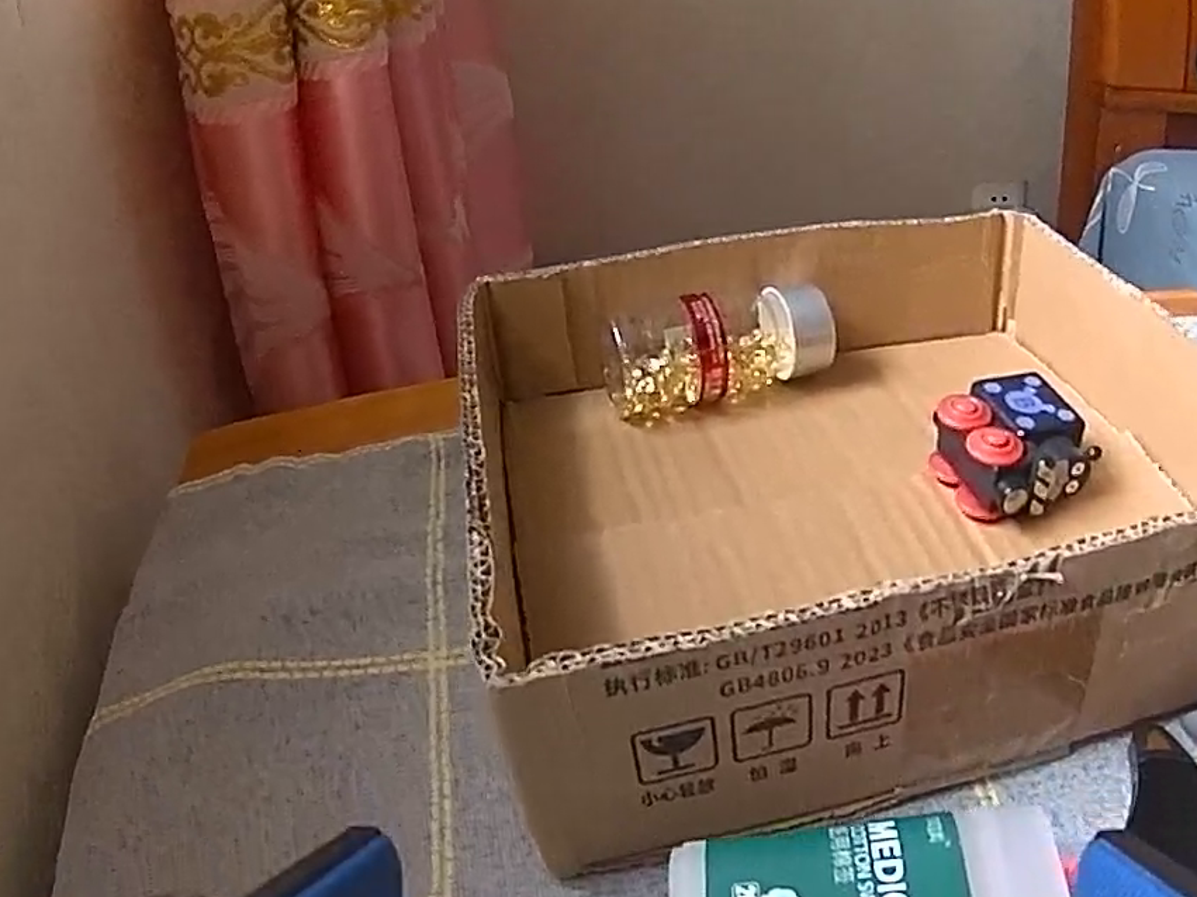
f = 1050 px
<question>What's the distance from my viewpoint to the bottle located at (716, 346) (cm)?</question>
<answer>40.5cm</answer>
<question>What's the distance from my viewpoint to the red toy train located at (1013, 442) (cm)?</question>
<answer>34.0cm</answer>
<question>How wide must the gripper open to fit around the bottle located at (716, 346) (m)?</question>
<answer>0.045m</answer>
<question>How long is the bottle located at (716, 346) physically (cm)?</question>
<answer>9.7cm</answer>
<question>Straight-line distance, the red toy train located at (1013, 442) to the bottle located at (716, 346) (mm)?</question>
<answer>128mm</answer>
